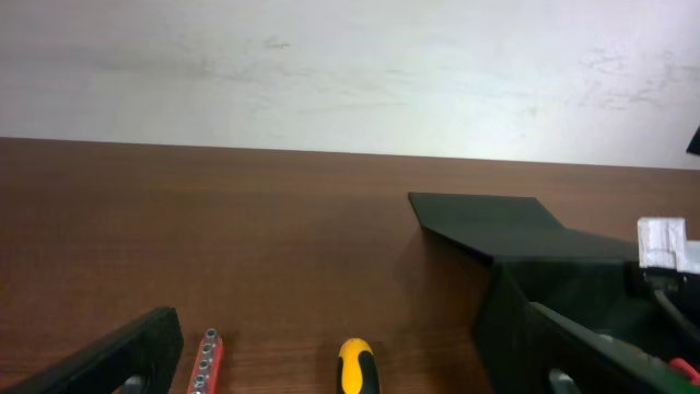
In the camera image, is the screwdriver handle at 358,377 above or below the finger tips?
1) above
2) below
2)
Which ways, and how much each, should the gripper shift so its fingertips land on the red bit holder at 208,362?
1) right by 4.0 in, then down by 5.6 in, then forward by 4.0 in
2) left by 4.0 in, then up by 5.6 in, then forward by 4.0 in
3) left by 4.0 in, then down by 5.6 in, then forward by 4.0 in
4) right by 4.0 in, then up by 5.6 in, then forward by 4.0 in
3)
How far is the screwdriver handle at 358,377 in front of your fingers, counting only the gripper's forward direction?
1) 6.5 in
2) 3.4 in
2)
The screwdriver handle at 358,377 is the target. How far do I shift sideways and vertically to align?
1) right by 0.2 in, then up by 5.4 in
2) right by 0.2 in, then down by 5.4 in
2)
